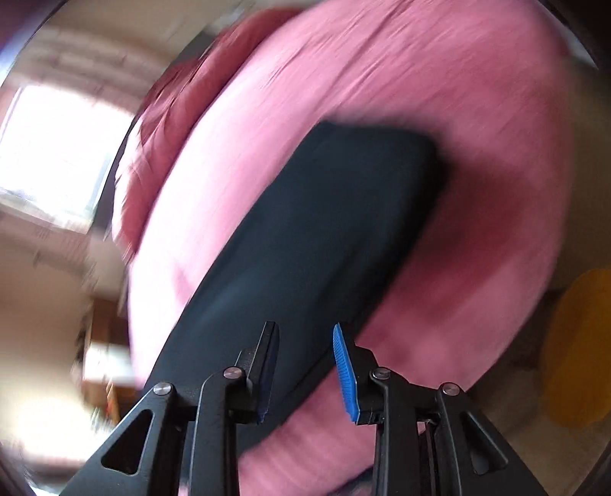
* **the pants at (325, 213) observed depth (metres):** 0.164
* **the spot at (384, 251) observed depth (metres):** 0.133
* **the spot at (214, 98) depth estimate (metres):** 0.870
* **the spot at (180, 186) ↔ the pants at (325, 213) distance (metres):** 0.615
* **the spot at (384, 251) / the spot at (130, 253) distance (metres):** 1.352
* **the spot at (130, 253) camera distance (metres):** 1.039
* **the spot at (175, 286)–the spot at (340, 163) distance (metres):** 0.350
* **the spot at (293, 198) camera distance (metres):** 0.193
